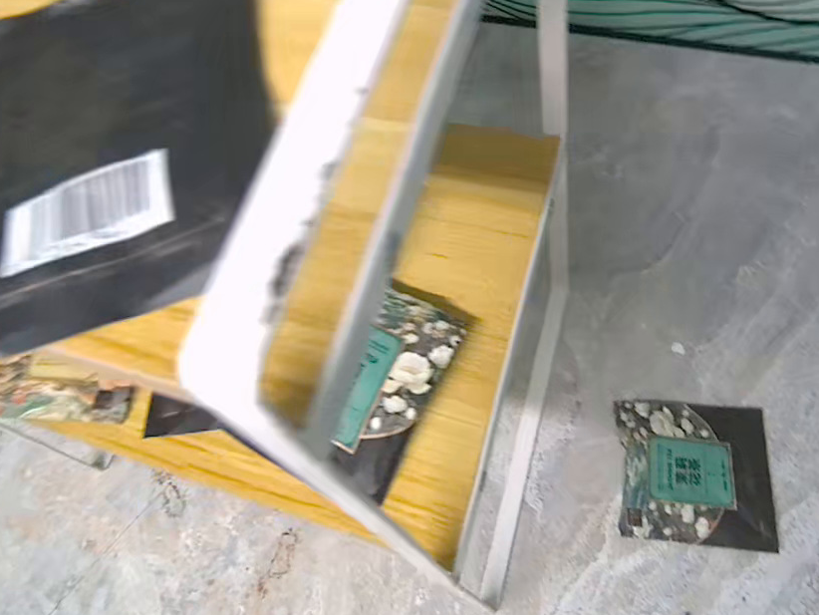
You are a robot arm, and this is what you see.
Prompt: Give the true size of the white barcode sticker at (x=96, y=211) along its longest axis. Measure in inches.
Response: 1.4 in.

